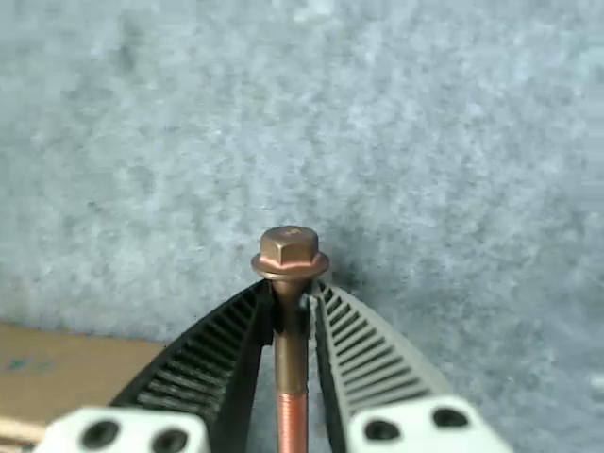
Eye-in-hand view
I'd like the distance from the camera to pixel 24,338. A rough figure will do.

15 centimetres

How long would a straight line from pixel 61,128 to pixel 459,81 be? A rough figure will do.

12 centimetres

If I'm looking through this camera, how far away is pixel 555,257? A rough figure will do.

12 centimetres

